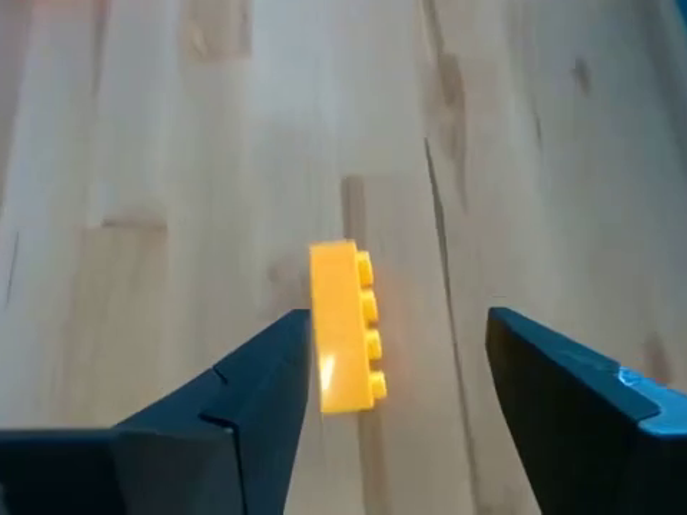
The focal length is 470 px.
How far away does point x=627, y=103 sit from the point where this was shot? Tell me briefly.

Around 8.8 inches.

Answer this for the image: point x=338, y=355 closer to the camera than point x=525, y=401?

no

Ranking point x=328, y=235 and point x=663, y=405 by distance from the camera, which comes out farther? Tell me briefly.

Point x=328, y=235 sits farther back.

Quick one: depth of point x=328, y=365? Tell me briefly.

The depth is 6.8 inches.

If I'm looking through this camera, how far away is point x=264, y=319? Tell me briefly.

It's about 8.3 inches away.

